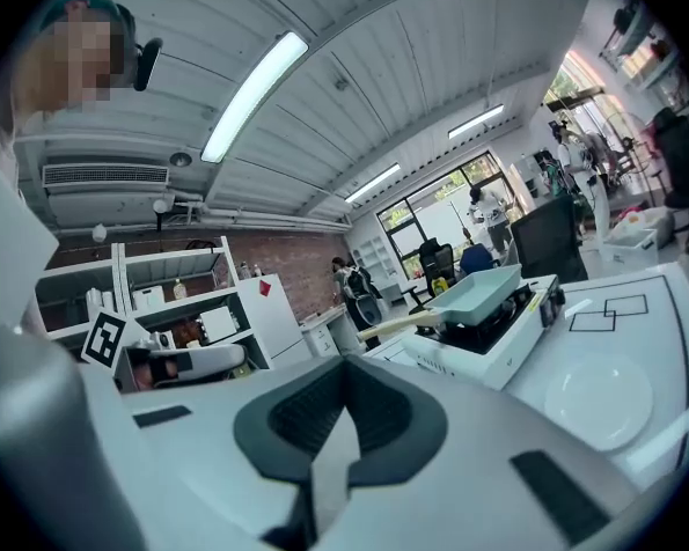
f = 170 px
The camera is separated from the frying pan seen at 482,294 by 0.37 m.
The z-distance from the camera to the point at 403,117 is 1.99 m.
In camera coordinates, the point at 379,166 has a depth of 3.12 m.
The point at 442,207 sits 3.76 m from the camera.
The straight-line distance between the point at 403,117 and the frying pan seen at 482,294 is 2.94 m.
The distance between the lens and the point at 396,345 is 0.58 m.
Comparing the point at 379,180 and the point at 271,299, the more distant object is the point at 379,180.
